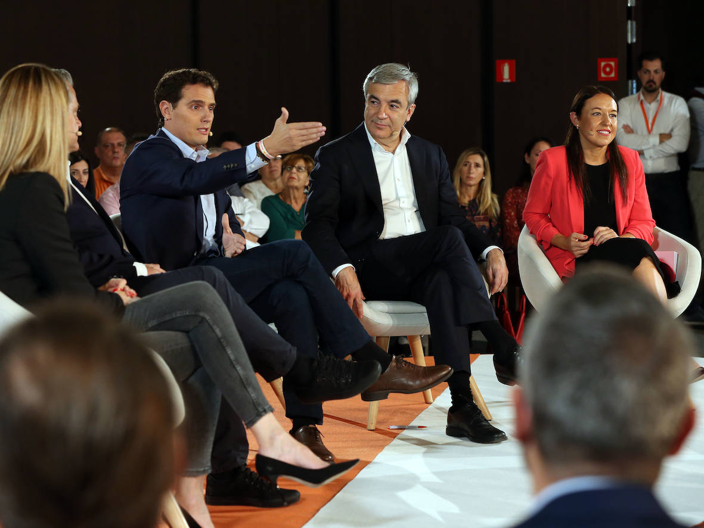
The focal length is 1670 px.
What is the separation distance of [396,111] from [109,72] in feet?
24.0

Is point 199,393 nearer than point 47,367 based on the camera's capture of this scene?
No

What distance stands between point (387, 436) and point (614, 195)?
162 cm

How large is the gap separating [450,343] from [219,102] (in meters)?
8.22

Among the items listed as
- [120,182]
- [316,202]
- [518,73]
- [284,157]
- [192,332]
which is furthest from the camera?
[518,73]

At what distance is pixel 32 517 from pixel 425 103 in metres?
12.5

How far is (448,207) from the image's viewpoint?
22.2 feet

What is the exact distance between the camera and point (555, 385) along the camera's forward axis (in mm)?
1409

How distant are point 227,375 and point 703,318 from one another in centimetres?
835

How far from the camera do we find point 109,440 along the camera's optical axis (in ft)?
4.20

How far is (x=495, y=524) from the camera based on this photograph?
4135 mm

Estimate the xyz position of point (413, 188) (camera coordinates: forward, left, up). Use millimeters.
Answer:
(6666, -245, 301)

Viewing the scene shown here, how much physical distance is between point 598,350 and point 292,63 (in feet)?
41.2

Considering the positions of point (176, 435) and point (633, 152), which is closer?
point (176, 435)

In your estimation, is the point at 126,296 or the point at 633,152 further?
the point at 633,152

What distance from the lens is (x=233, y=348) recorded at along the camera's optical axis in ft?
12.4

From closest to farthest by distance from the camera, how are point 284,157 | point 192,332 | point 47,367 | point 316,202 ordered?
1. point 47,367
2. point 192,332
3. point 316,202
4. point 284,157

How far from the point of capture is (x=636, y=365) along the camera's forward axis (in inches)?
54.6

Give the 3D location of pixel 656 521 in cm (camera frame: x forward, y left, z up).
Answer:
(132, -24, -20)

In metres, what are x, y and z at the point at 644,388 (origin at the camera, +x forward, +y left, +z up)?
(1.38, -0.24, -0.10)

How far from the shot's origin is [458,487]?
475cm

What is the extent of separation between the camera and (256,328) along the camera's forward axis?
431 cm

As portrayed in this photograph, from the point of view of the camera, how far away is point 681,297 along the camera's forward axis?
652cm
